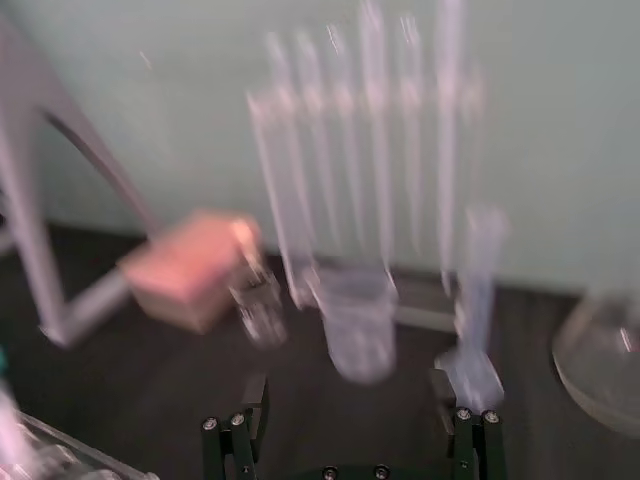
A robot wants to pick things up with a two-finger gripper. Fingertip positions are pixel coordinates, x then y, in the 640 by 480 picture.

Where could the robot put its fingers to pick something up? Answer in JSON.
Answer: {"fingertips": [[304, 323], [410, 311]]}

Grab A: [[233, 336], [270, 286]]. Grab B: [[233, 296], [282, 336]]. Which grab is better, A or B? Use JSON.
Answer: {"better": "B", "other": "blocked"}

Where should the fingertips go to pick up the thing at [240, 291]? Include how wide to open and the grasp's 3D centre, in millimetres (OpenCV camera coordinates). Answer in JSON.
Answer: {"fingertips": [[227, 316], [290, 319]], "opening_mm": 59, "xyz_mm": [-57, 62, 343]}

